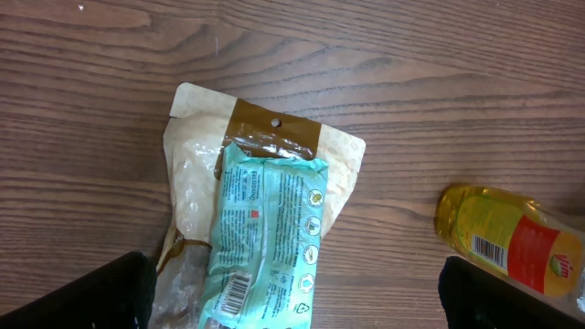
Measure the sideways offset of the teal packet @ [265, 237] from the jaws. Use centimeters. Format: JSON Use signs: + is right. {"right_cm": -1.8}
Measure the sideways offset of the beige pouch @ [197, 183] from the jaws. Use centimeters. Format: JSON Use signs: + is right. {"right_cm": -6.6}
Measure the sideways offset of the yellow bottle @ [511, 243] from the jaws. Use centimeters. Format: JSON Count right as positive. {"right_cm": 15.7}
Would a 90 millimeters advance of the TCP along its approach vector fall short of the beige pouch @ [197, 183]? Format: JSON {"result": true}
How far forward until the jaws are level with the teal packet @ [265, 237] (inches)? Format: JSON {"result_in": 3.5}
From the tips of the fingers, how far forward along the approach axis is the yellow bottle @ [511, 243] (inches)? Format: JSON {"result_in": 3.7}
